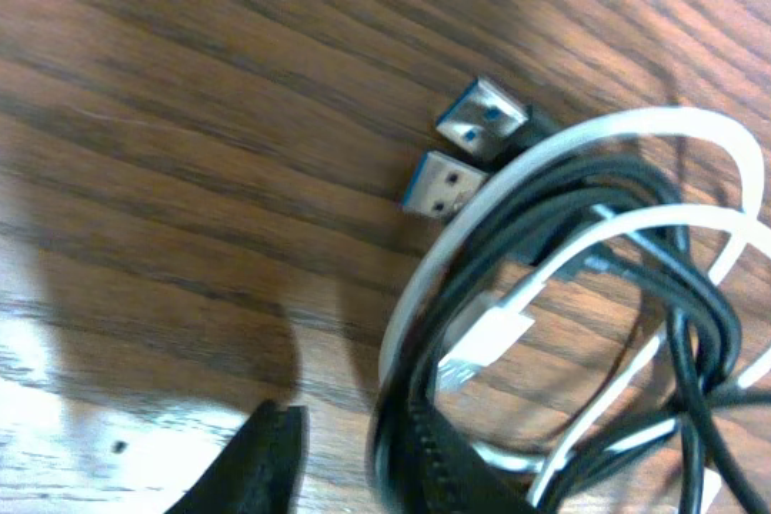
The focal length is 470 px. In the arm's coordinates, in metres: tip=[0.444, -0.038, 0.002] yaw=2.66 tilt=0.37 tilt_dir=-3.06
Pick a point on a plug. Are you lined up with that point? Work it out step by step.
Plug: at (447, 180)
Where the gripper would land: (322, 399)
Gap right in the picture ≈ 0.026 m
Gap up in the picture ≈ 0.047 m
Picture right, in the arm's axes = (cos(yaw), sin(yaw)) = (cos(2.66), sin(2.66)) = (-0.886, 0.463)
Picture up, in the arm's axes = (-sin(yaw), cos(yaw)) = (-0.463, -0.886)
Move = gap right × picture right + gap up × picture up = 0.026 × (-0.886, 0.463) + 0.047 × (-0.463, -0.886) = (-0.045, -0.030) m
New position = tip + move = (0.444, -0.038) + (-0.045, -0.030) = (0.399, -0.068) m
Distance to move = √((-0.045)² + (-0.030)²) = 0.054 m
Lined up (within 0.02 m)? 0.054 ≥ 0.02, so no
